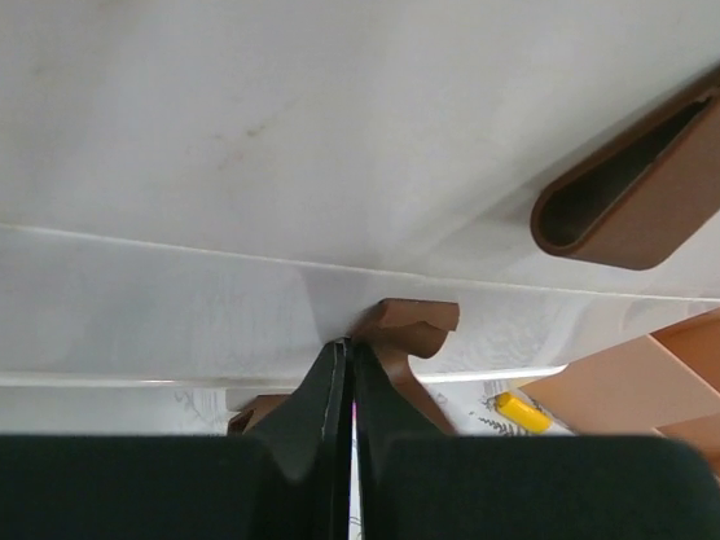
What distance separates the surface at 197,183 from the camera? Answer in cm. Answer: The depth is 7.5 cm.
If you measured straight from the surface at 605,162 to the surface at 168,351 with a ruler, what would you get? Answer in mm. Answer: Somewhere around 97 mm.
